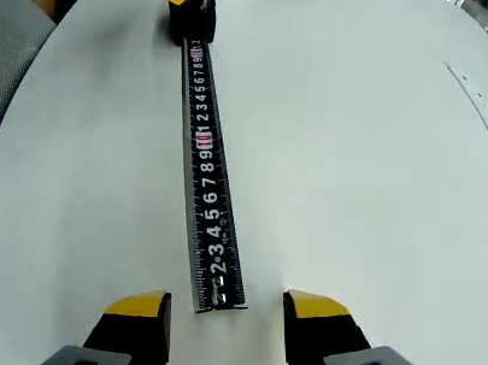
What's the depth of the tape measure @ column 216, row 270 in this frame? (Unit: cm) Tell me briefly.
Measured from the camera, the tape measure @ column 216, row 270 is 12.3 centimeters away.
How wide is the tape measure @ column 216, row 270, so I know how far to open the claw? (Unit: cm) Tell me briefly.
To fit around the tape measure @ column 216, row 270, the fingers should spread 2.4 centimeters.
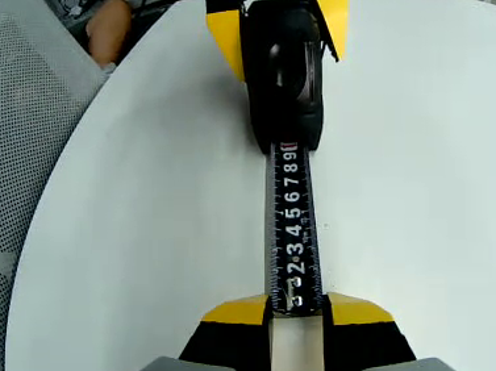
What's the depth of the black tape measure @ column 292, row 224 in this frame? (Unit: cm) Tell me briefly.
Measured from the camera, the black tape measure @ column 292, row 224 is 13.5 centimeters away.
How wide is the black tape measure @ column 292, row 224, so I know how far to open the claw? (Unit: cm) Tell me briefly.
To fit around the black tape measure @ column 292, row 224, the fingers should spread 2.4 centimeters.
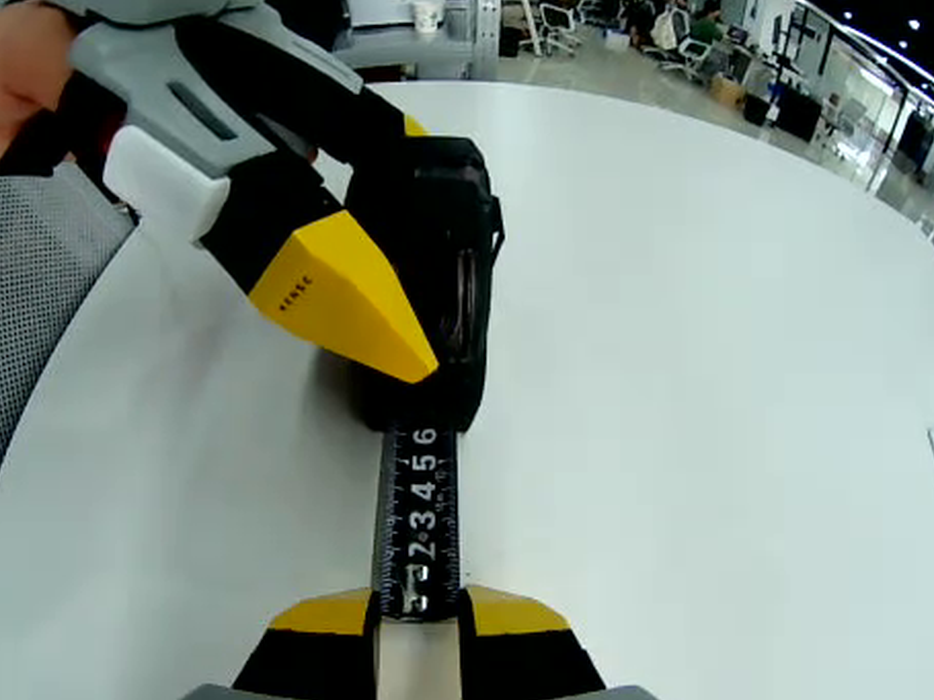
What's the depth of the black tape measure @ column 419, row 573 in this frame? (Unit: cm) Tell me briefly.
Measured from the camera, the black tape measure @ column 419, row 573 is 11.5 centimeters away.
